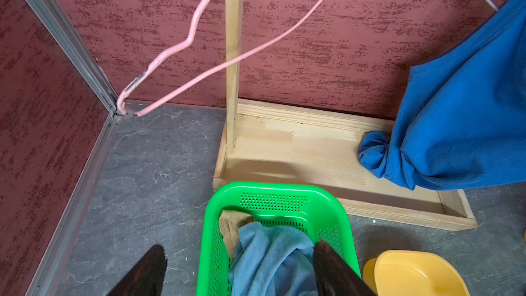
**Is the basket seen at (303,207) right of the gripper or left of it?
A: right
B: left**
A

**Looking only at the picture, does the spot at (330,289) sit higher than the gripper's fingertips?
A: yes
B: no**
B

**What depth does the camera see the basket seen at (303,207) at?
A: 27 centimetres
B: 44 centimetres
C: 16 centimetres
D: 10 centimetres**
B

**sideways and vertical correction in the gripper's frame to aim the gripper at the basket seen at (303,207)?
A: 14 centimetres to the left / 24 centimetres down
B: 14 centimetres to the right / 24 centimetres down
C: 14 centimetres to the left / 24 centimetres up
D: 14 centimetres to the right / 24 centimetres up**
B

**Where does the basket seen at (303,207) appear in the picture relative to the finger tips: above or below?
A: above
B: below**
A

